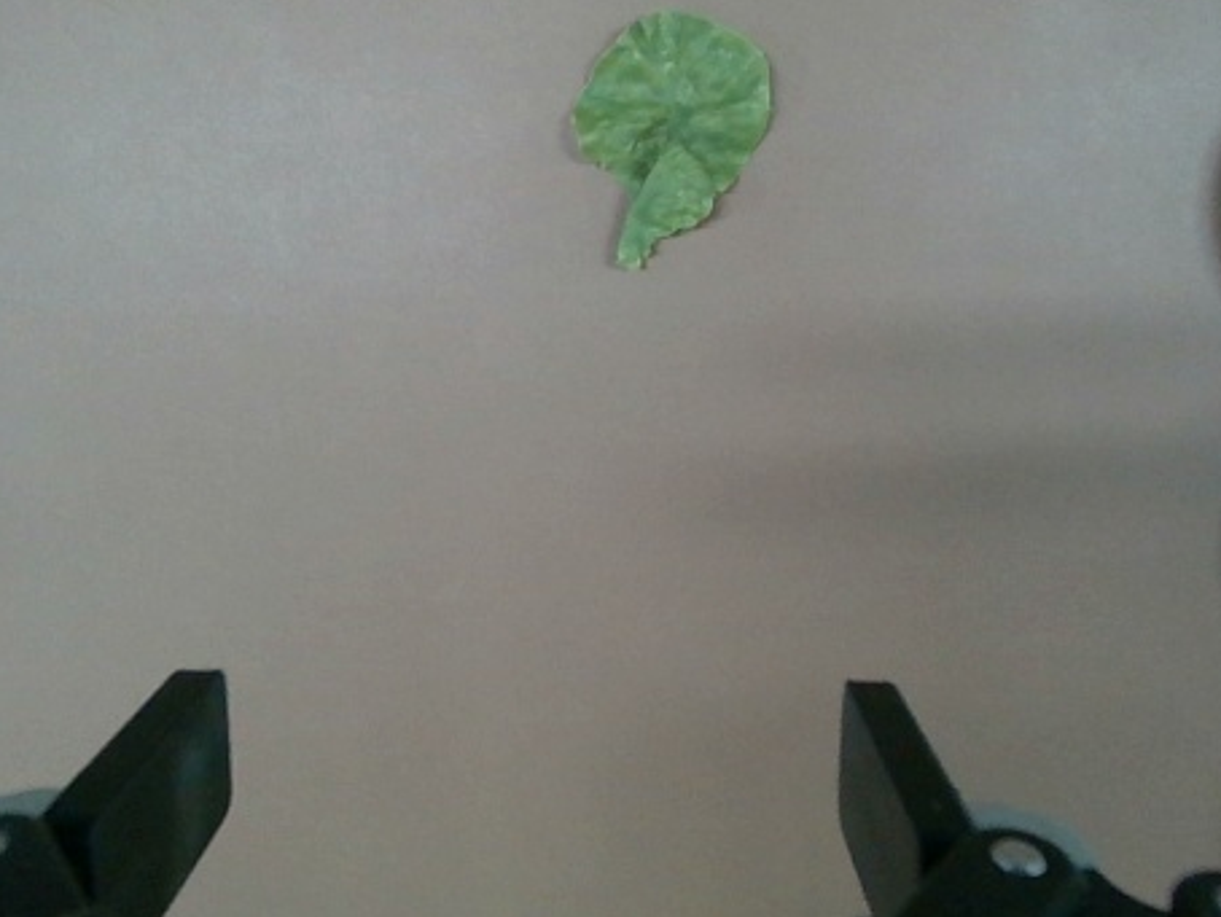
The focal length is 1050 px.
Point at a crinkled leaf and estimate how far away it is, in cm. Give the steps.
Location: (676, 108)
Endpoints: (585, 92), (732, 182)
Apparent size = sqrt((732 - 585)^2 + (182 - 92)^2) = 172 px
Actual size: about 10.0 cm
Distance = focal length * actual size / apparent size = 1050 * 10.0 / 172 = 61.0 cm
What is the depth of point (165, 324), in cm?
61.9
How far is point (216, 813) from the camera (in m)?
0.145
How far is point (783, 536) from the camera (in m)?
0.633
